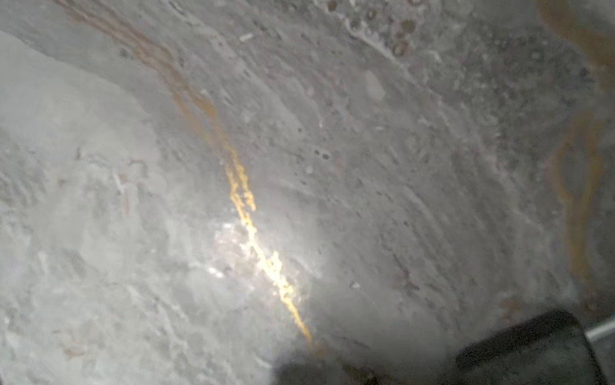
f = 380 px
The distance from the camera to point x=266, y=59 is 10.1 cm.
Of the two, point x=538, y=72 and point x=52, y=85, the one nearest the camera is point x=538, y=72.
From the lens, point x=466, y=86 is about 9.0 cm away.
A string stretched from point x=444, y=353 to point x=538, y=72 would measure 6.9 cm.
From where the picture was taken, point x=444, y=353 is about 9.3 cm away.
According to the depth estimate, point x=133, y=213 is 11.1 cm from the camera.
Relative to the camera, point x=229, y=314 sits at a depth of 10.6 cm.
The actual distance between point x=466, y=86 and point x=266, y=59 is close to 5.1 cm.
